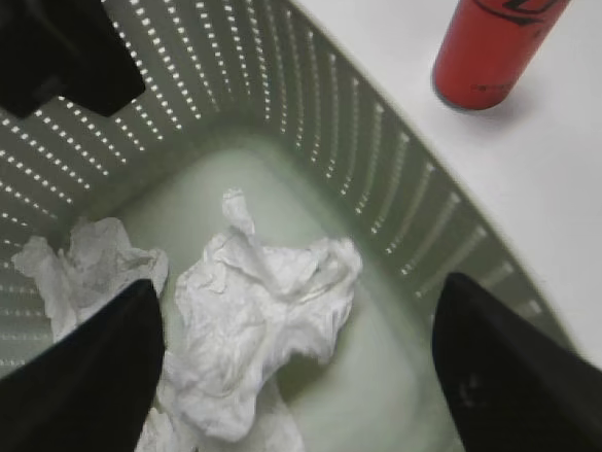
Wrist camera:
From the camera, how far is the crumpled white tissue-paper wads at (253, 325) (centimetres)?
24.8
The point at (56, 181) is how far from the camera (centimetres)?
28.7
Report the depth value at the point at (465, 60). Report lengths in centimetres.
29.5
How far into the scene is the point at (256, 123), counting from the camera (centimetres)?
32.8
How much distance separates the camera from the point at (580, 443) (centimetres)?
6.5
The point at (353, 269) is less than 10 cm from camera, true?
Nope
